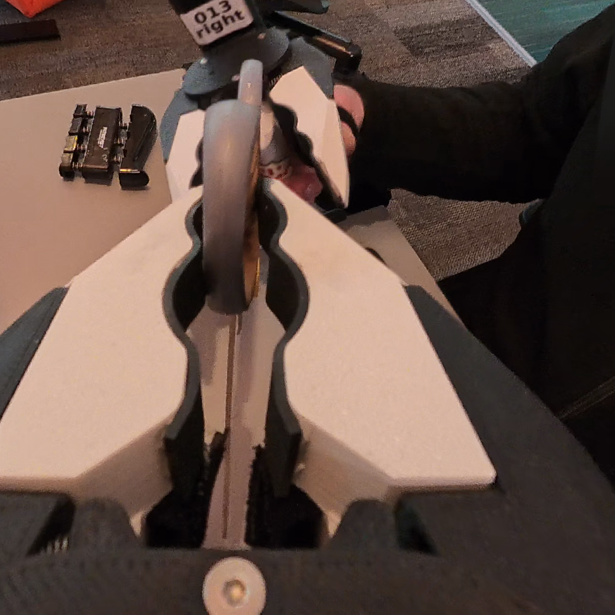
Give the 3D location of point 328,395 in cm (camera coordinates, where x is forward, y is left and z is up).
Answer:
(7.7, -0.2, -1.2)

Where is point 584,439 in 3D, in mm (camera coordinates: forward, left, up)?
(392, -183, -84)

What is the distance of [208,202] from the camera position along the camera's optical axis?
0.10 m

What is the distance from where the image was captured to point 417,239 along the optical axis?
4.844 ft

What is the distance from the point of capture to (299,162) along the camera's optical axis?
0.985 feet

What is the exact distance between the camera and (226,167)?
0.10 meters

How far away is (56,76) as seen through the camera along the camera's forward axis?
1404 millimetres

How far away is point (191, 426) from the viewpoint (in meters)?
0.07

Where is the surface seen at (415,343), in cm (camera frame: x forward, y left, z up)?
(8.7, -1.6, -0.5)

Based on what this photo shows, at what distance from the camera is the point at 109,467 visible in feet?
0.21

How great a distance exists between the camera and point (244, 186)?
0.333 feet

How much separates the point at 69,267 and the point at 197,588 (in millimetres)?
383

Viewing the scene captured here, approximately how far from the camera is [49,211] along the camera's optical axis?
0.40m
